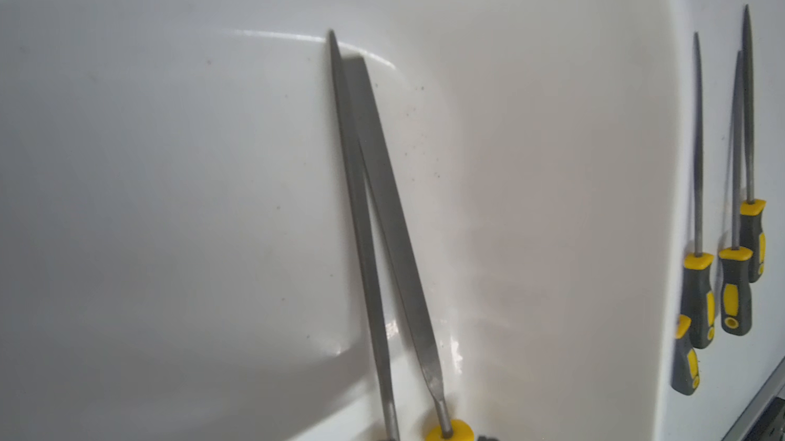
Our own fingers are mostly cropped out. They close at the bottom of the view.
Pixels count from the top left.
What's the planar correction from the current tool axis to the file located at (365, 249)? Left by 13 millimeters, up by 39 millimeters
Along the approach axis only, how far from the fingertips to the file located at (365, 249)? Around 29 millimeters
